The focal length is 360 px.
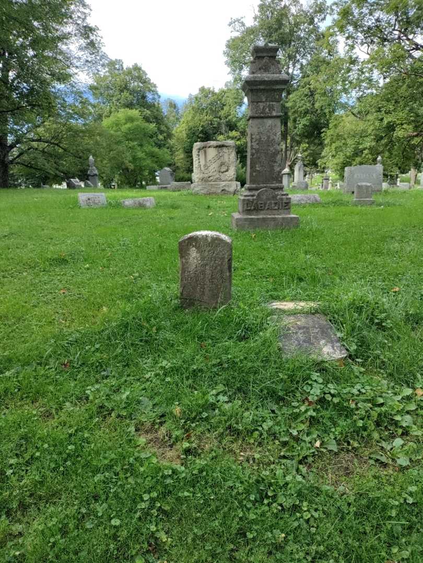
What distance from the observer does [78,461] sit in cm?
213

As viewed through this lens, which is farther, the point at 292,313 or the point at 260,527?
the point at 292,313

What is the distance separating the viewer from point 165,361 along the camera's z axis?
9.64ft

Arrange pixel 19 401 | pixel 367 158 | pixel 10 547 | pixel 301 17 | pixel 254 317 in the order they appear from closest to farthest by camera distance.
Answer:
pixel 10 547
pixel 19 401
pixel 254 317
pixel 367 158
pixel 301 17

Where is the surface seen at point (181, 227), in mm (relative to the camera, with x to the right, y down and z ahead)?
(-643, -1177, 7902)

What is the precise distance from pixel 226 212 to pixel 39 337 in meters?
7.98

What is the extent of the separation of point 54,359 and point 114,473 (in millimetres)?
1306

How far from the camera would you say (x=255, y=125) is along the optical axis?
7559 millimetres

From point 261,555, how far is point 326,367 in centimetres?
149

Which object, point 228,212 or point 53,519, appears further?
point 228,212

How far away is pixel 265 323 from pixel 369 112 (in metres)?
8.53

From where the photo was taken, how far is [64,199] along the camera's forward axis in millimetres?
12711

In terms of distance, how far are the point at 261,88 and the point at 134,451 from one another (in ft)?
23.9

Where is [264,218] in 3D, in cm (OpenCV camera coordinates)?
(110, -132, 753)

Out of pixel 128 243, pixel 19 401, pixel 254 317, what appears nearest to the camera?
pixel 19 401

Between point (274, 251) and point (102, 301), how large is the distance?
2957mm

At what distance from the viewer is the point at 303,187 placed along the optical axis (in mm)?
21422

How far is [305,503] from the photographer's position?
187cm

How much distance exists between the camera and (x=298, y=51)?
2972 centimetres

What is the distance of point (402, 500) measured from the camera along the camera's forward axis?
1869 mm

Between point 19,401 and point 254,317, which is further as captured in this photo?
point 254,317

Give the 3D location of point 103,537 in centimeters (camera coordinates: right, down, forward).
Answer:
(-51, 122, 172)

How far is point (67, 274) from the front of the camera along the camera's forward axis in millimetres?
4918
